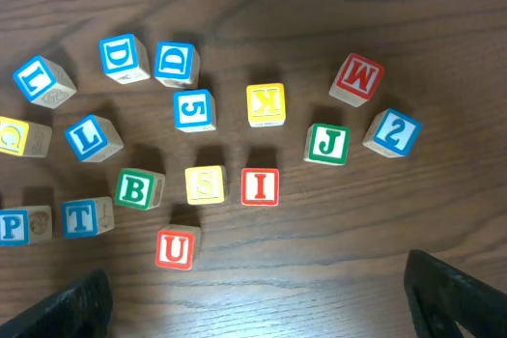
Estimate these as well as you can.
Input: Is the blue block at (12,217) lost if only the left half of the frame is kept?
Output: No.
Input: Sweeping your gaze from the left side of the picture, which of the yellow block at (205,177) or the blue block at (12,217) would you notice later?
Output: The yellow block.
